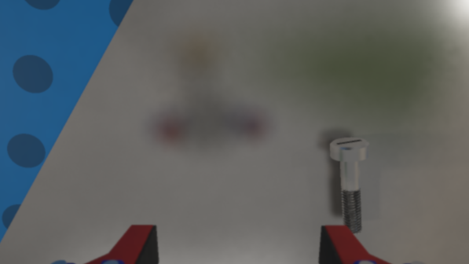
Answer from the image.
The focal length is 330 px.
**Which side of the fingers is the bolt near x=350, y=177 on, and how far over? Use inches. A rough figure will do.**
3 to the right

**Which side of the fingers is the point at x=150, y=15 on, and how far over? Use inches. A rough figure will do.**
2 to the left

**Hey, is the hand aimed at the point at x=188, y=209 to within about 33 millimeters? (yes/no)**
No

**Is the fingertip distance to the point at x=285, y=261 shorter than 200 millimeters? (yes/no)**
Yes

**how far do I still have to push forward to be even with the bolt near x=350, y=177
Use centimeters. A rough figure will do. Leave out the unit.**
8

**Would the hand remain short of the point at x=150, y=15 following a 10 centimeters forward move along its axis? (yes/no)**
No

